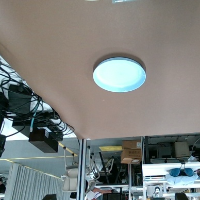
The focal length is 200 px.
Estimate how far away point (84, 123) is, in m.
1.110
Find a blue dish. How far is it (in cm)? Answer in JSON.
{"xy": [119, 75], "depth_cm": 72.0}
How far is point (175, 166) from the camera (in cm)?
230.5
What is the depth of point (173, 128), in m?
1.197
